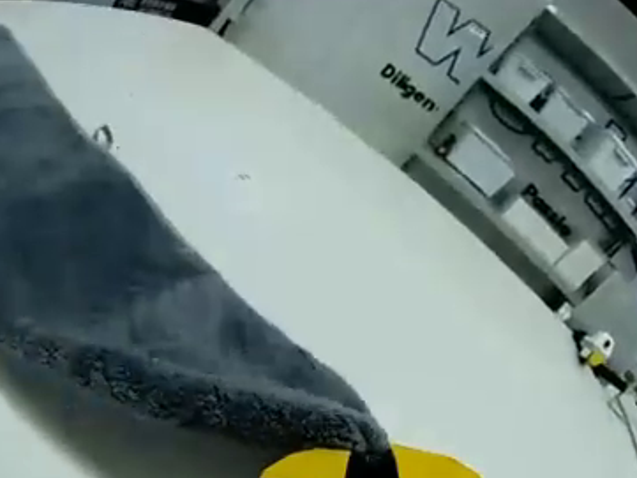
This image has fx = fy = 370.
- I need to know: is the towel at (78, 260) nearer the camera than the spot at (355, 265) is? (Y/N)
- Y.
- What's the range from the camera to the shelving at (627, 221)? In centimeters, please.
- I'd estimate 154.5 cm.
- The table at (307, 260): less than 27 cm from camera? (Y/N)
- N.
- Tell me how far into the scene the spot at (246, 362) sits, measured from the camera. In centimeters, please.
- It's about 19.3 cm away.
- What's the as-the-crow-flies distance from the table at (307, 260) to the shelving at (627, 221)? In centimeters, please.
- Roughly 206.8 cm.
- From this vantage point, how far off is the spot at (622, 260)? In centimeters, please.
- It's 203.4 cm away.
